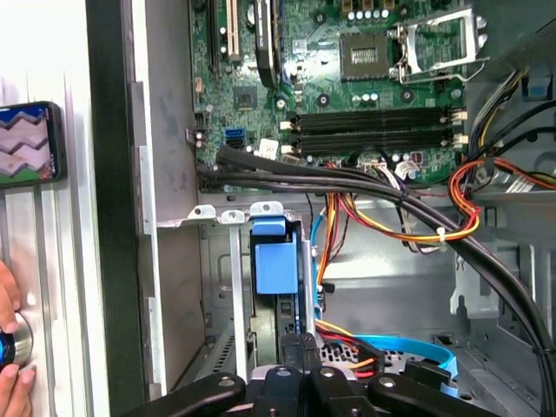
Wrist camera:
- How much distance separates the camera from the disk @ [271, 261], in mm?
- 179 millimetres.
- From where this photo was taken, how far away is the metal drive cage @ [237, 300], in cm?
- 18.4 centimetres.
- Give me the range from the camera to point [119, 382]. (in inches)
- 6.6 inches.
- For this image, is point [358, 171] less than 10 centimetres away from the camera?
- No.
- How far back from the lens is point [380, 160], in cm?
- 29.9 centimetres.
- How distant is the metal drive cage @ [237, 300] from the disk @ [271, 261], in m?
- 0.028 metres.
